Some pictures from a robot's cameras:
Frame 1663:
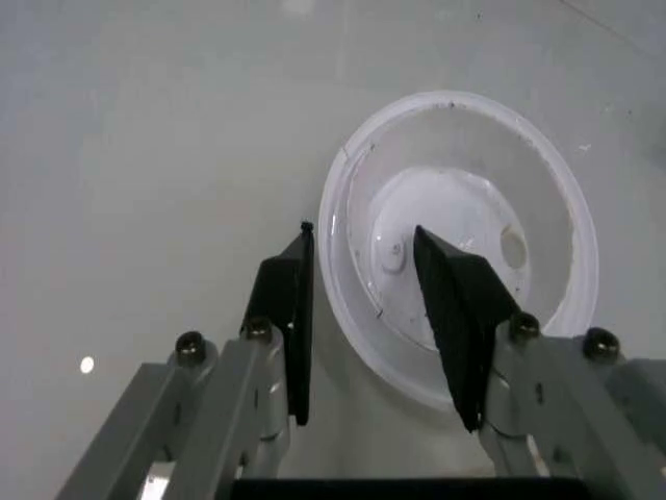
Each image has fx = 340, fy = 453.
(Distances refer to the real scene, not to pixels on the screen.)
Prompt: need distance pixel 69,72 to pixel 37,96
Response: 1.9 cm.

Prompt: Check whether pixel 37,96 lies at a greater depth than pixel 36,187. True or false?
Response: True.

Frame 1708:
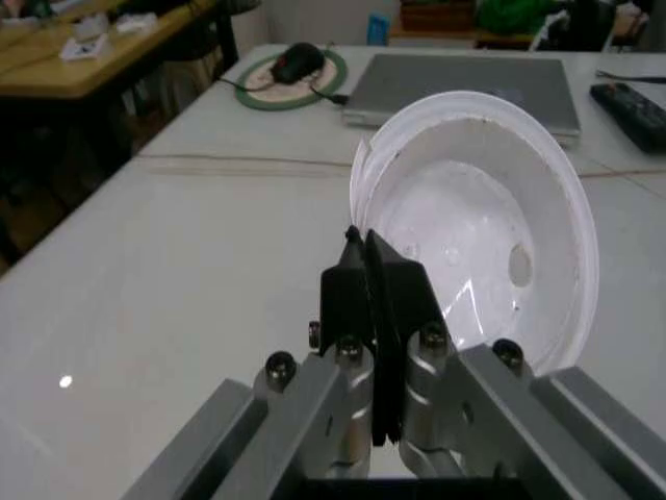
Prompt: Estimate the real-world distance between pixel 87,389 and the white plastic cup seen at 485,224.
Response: 32.8 cm.

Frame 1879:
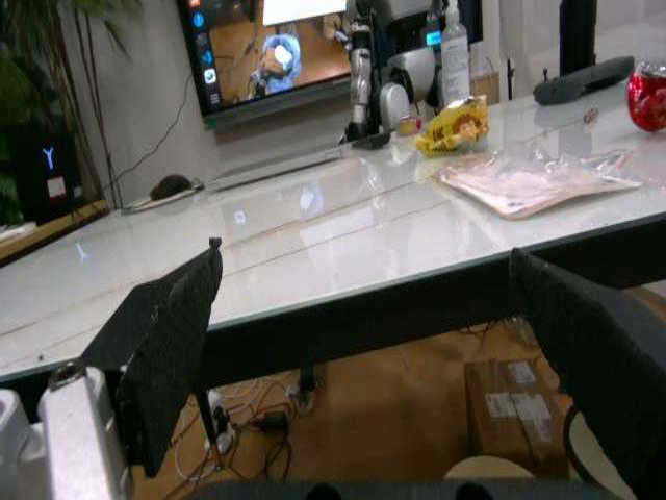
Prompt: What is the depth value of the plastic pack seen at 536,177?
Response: 33.1 cm.

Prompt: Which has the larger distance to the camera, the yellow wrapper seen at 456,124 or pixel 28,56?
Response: Pixel 28,56.

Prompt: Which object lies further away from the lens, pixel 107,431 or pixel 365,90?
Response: Pixel 365,90.

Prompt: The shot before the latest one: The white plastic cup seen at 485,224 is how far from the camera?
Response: 16.7 cm.

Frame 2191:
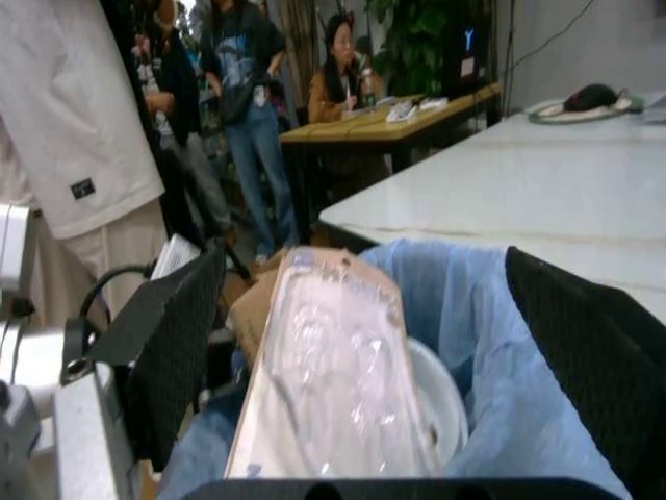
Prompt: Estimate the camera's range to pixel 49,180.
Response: 79.9 cm.

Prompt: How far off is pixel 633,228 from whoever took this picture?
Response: 36.0 cm.

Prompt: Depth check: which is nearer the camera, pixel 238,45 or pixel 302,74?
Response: Pixel 238,45.

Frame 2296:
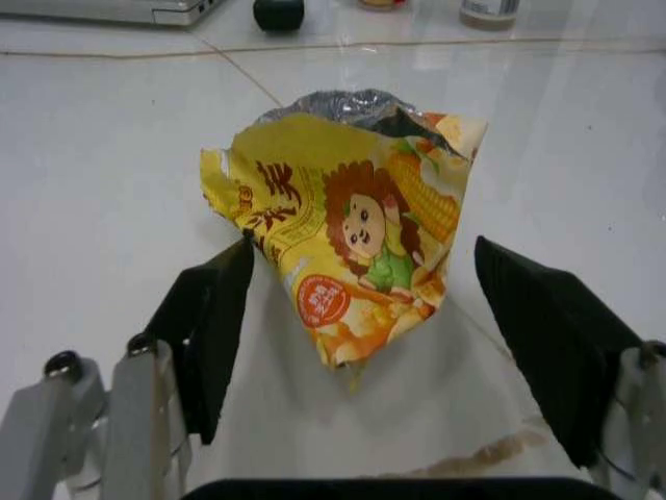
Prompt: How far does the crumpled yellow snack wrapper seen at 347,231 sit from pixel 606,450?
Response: 8.3 cm.

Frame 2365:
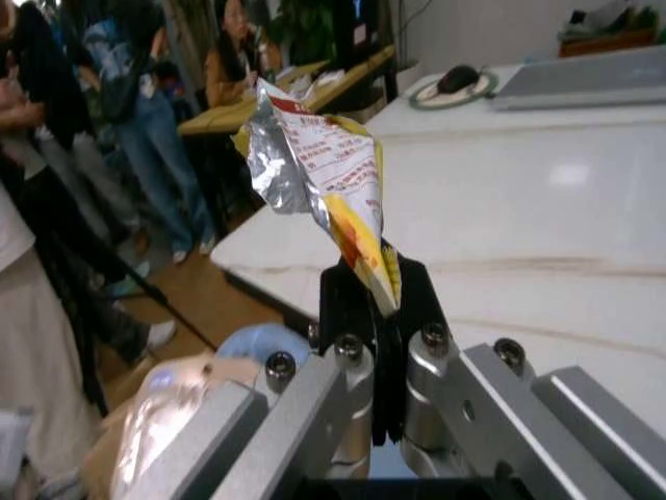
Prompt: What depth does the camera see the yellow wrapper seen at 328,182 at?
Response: 12.1 cm.

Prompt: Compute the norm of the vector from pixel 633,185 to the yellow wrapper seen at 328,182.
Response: 47.3 cm.

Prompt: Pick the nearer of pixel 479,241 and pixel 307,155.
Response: Pixel 307,155.

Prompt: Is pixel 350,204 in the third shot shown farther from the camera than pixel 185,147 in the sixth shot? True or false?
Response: False.

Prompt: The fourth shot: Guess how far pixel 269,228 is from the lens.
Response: 259.5 cm.

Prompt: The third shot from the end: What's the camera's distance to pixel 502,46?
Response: 243.8 cm.

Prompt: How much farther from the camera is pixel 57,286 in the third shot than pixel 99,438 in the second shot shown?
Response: 14.3 cm.

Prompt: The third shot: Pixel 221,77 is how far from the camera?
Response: 230.0 cm.

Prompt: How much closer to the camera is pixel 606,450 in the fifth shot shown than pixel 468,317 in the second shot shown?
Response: 8.7 cm.

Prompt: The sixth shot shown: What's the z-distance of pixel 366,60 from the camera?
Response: 165.5 cm.

